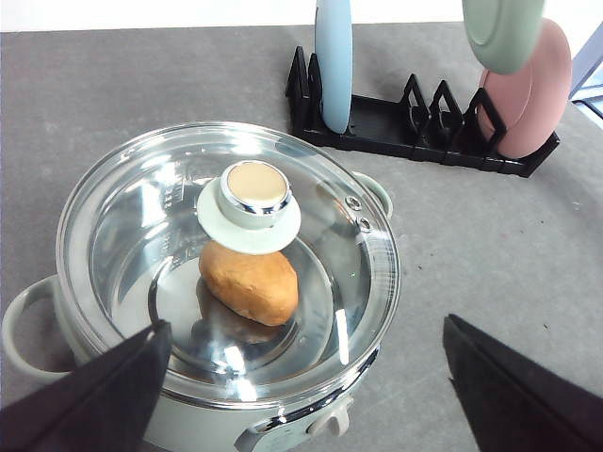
### At which pixel can you see the pink plate, and how far away, in centimeters?
[529, 91], 58.6cm

### Find the orange-brown oval potato. Give the pixel, then the depth in centimeters.
[248, 282], 33.8cm

### What's the depth of the point at [164, 422] in this frame? Answer in centimeters.
26.8cm.

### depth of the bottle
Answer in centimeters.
This image doesn't seem to have a bottle in it.

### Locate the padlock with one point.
I can't answer that: there isn't a padlock in the photo.

